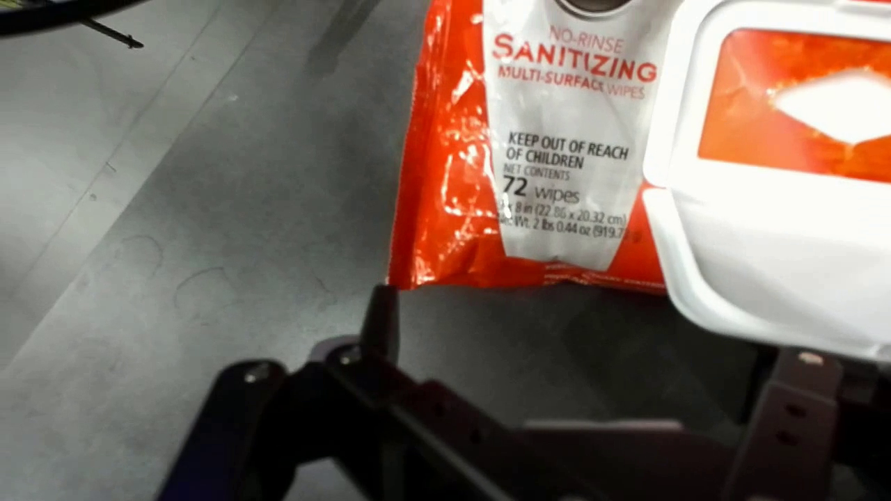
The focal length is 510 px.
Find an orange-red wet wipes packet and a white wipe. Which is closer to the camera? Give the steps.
Orange-red wet wipes packet: at (452, 209), depth: about 18.0 cm
White wipe: at (838, 104), depth: about 15.9 cm
Comparison: 15.9 < 18.0
Answer: white wipe
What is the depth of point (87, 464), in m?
0.25
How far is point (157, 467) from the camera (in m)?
0.24
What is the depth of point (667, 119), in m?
0.16
